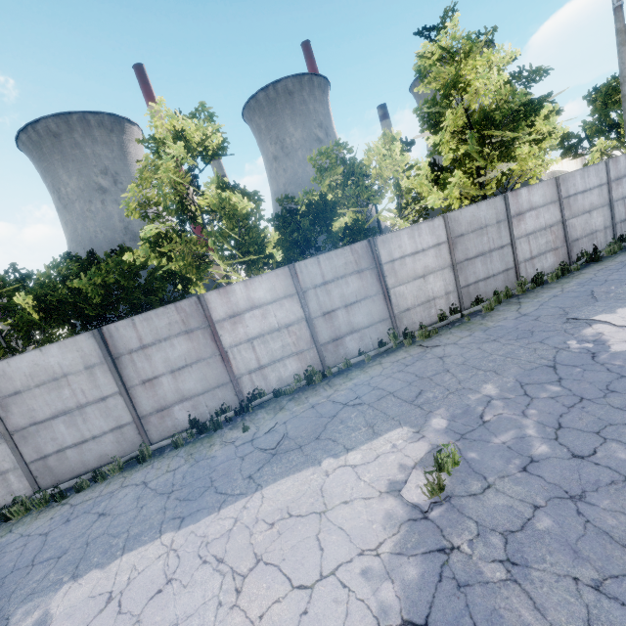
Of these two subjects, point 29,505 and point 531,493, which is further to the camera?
point 29,505

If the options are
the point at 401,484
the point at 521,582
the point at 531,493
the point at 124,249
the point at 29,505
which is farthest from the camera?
the point at 124,249

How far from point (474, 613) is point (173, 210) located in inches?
491

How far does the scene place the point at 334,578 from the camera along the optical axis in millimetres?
3918

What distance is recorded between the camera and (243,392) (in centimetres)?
990

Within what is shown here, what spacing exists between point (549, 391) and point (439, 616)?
4576 mm

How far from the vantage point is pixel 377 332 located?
1103cm

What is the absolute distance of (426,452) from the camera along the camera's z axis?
5500mm

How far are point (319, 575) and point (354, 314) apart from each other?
25.0 ft

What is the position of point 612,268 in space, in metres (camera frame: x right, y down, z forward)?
(10.93, -1.62, 11.41)

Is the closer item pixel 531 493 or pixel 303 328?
pixel 531 493

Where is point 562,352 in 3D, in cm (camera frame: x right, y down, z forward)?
(572, 91, 717)

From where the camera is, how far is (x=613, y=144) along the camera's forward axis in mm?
19828

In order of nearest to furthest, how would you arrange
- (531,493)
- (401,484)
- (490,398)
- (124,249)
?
(531,493), (401,484), (490,398), (124,249)

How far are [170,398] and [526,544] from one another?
8.83 metres

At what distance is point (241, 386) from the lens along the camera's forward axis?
987 centimetres

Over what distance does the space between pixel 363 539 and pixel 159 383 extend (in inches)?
286

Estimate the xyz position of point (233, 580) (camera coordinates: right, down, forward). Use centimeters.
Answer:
(-110, 369, 432)

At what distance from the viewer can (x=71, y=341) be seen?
27.7 ft

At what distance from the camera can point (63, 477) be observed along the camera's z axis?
8.68m

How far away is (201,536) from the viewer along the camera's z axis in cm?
527

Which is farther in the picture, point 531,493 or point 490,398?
point 490,398

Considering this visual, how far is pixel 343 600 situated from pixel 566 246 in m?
15.3
